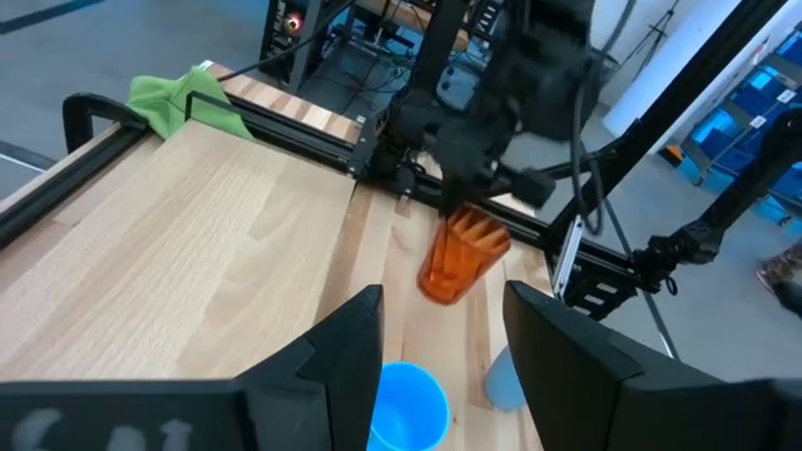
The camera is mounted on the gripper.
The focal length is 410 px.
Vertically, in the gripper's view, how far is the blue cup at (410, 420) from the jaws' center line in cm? Down by 28.2 cm
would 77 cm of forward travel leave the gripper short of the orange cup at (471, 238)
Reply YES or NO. NO
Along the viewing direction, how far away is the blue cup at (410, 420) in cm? Roughly 43.0 cm
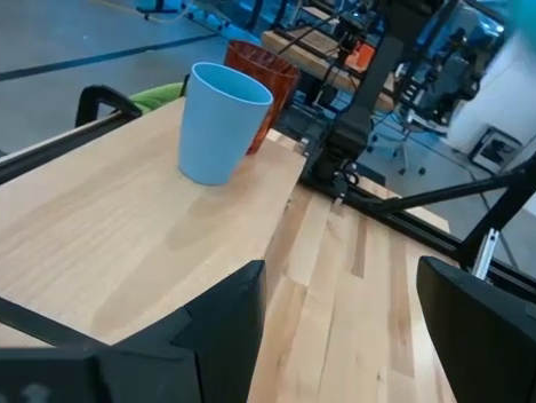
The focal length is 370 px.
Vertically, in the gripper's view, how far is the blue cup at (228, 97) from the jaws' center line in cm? Up by 3.7 cm
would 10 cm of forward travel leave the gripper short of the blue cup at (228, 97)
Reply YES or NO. YES
